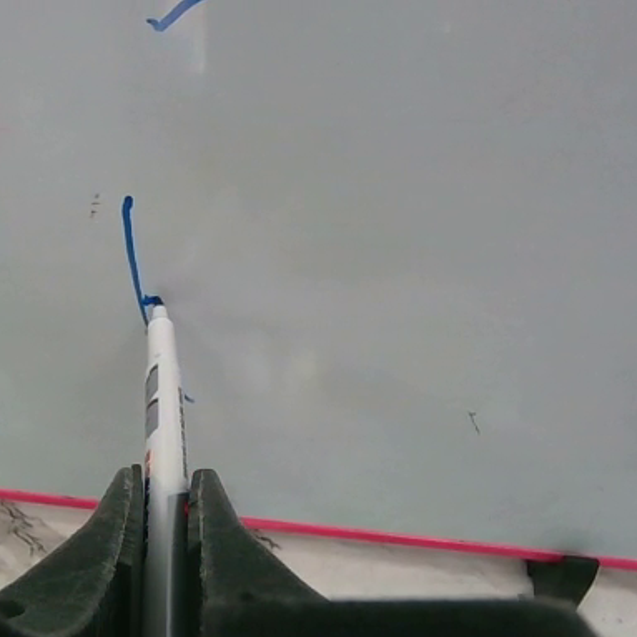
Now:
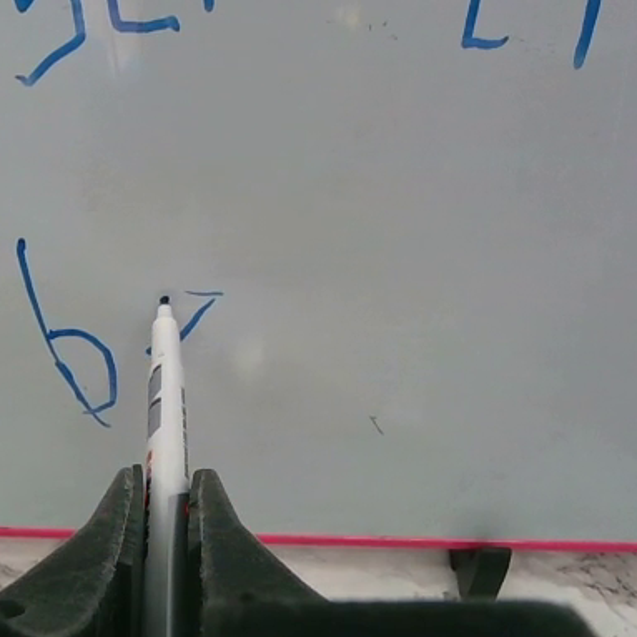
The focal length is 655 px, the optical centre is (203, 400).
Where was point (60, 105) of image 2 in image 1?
[192, 52]
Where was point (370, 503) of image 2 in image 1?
[454, 498]
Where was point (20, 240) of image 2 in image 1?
[128, 197]
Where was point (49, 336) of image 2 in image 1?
[143, 302]
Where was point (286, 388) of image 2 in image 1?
[386, 370]
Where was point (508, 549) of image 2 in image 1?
[595, 561]
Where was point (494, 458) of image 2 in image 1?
[595, 458]
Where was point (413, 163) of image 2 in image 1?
[561, 135]
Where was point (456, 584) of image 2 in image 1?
[532, 588]
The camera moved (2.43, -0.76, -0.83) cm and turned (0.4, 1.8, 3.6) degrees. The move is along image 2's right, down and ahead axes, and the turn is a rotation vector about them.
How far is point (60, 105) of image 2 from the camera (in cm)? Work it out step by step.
Match in image 1: (192, 52)
Lens distortion: small
With the camera's turn undone = (192, 52) rotated by (-0.4, -1.8, -3.6) degrees = (150, 59)
Disparity in x = 150 − 60 = 90 px
Pixels from centre = 150 − 203 = -53 px
Depth = (focal length × move right − pixels from centre × move ahead) ÷ disparity = (655 × 2.43 − (-53) × (-0.83)) ÷ 90 = (1591.65 − 43.99) ÷ 90 = 1547.66 ÷ 90 = 17.2 cm
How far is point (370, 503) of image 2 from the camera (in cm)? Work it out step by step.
Match in image 1: (454, 498)
Lens distortion: small
With the camera's turn undone = (454, 498) rotated by (-0.4, -1.8, -3.6) degrees = (437, 486)
Disparity in x = 437 − 370 = 67 px
Pixels from centre = 437 − 203 = 234 px
Depth = (focal length × move right − pixels from centre × move ahead) ÷ disparity = (655 × 2.43 − 234 × (-0.83)) ÷ 67 = (1591.65 − (-194.22)) ÷ 67 = 1785.87 ÷ 67 = 26.7 cm
